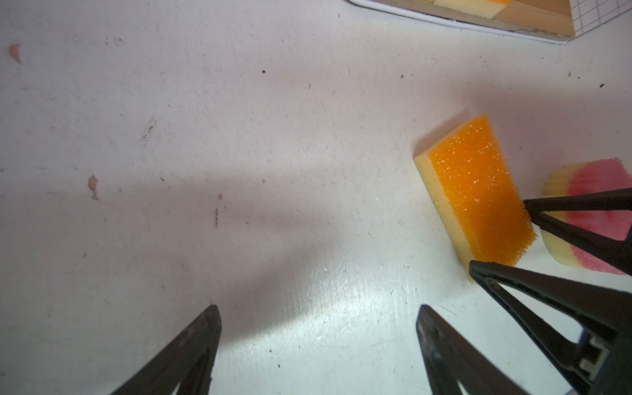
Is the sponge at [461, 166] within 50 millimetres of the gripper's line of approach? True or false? False
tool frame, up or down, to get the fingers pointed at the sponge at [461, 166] Up
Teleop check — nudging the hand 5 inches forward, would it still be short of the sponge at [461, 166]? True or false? False
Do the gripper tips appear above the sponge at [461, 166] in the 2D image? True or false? False
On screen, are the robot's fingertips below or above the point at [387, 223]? Below
